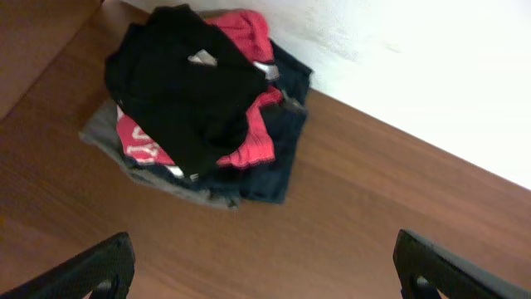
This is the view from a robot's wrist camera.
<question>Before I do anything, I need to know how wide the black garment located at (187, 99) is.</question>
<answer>204 millimeters</answer>
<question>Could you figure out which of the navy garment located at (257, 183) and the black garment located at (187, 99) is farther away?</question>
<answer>the navy garment</answer>
